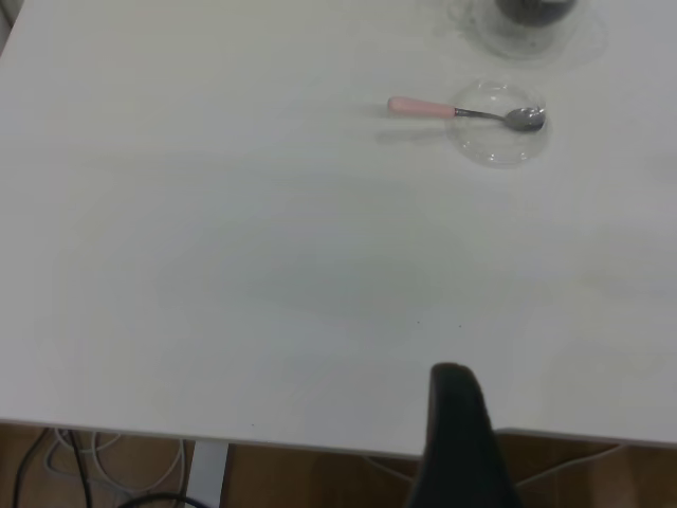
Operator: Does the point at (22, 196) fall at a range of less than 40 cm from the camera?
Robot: No.
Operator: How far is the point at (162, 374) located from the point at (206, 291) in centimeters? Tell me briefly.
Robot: Looks like 6.9 cm.
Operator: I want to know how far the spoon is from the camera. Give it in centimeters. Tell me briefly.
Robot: Close to 57.3 cm.
